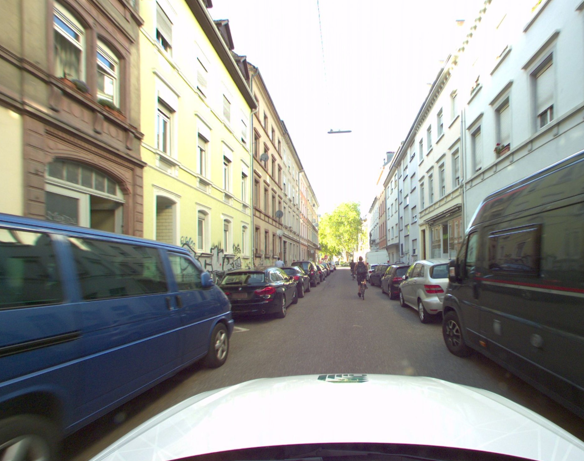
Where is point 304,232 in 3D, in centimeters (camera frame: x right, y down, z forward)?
(239, 45, 4742)

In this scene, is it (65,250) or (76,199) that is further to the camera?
(76,199)

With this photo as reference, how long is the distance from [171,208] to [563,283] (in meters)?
11.8

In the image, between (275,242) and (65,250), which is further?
(275,242)

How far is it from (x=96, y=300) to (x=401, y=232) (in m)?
29.1

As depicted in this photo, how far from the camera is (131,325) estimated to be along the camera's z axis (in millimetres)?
2960

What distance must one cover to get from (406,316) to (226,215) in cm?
1122

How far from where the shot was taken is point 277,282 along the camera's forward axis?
840 cm

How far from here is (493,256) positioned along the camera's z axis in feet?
10.6

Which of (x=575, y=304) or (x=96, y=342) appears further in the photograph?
(x=96, y=342)

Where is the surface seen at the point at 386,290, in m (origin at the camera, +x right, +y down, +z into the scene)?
(4.41, 2.73, 13.11)

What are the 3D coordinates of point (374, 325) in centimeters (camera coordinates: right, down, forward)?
(201, 224, 684)

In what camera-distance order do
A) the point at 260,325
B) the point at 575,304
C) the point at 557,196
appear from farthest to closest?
the point at 260,325 > the point at 557,196 > the point at 575,304

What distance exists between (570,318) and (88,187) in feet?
32.1

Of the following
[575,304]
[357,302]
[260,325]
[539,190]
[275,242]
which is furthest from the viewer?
[275,242]

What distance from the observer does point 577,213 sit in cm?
195

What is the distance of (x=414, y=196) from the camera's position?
77.8 feet

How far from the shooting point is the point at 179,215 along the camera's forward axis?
475 inches

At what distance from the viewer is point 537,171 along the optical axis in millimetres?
2569

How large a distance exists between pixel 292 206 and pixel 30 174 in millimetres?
30198

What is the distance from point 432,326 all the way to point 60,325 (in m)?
6.57

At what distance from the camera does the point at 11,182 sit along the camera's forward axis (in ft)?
21.5

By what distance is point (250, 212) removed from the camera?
20.5 metres
